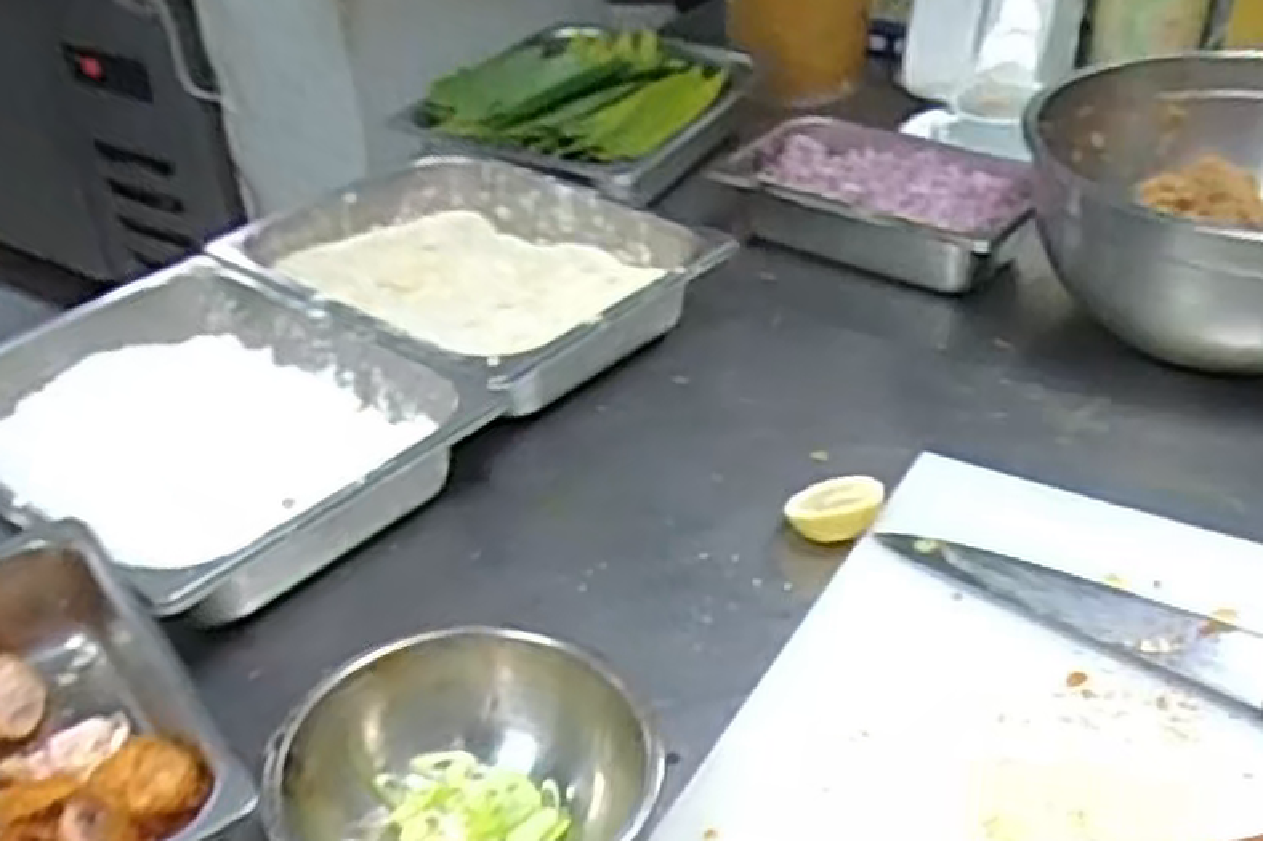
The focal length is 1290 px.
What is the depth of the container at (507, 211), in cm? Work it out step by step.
Edges: (208, 251), (733, 241)
Real span ≈ 40.3 cm
Span in pixels = √((733 − 208)² + (251 − 241)²) = 525 px
Distance = focal length × real span / span in pixels = 1290 × 40.3 / 525 = 99.0 cm
